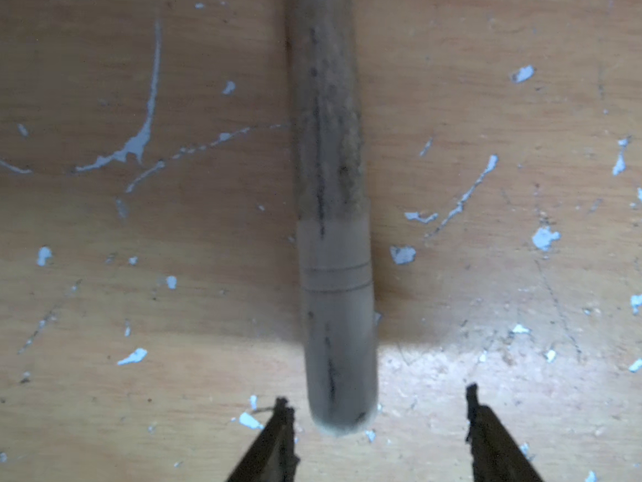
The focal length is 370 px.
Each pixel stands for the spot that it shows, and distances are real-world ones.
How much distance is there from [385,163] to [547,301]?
7.4 cm

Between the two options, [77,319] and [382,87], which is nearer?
[382,87]

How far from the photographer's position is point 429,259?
0.128 meters

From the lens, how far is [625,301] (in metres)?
0.121

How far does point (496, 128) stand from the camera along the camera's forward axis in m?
0.116

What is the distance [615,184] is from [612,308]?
0.042 metres

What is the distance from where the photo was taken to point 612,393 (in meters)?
0.128

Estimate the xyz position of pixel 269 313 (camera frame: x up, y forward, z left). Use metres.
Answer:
(-0.024, 0.141, 0.017)

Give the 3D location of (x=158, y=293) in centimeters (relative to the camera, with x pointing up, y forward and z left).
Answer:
(-1.7, 14.6, 5.7)

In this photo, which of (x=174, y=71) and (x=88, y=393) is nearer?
(x=174, y=71)

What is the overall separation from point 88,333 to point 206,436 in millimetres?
56

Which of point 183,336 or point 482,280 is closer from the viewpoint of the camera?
point 482,280

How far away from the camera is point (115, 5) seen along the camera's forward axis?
0.127 m

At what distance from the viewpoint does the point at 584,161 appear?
11.4cm

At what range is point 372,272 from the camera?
0.434 ft

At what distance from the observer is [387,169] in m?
0.124

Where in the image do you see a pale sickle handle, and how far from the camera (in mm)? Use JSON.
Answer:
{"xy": [330, 198], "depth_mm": 113}

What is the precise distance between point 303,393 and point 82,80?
0.127m
